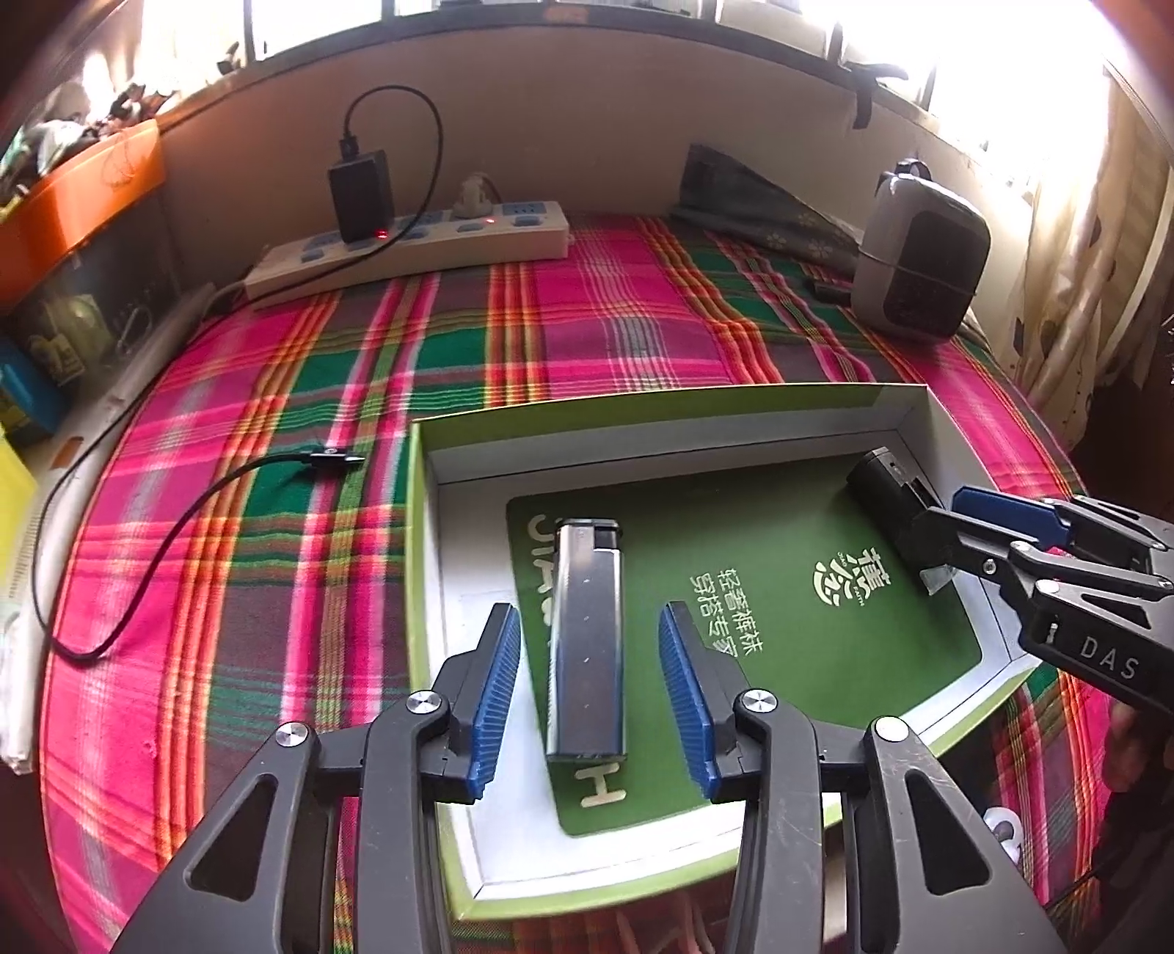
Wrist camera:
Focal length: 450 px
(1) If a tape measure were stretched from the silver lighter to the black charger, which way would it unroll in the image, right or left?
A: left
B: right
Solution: A: left
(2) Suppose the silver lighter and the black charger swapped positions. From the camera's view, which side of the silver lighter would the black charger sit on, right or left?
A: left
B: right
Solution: B: right
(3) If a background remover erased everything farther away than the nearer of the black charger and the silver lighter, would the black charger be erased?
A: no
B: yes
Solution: B: yes
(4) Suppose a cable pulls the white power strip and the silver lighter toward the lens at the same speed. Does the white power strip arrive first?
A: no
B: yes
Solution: A: no
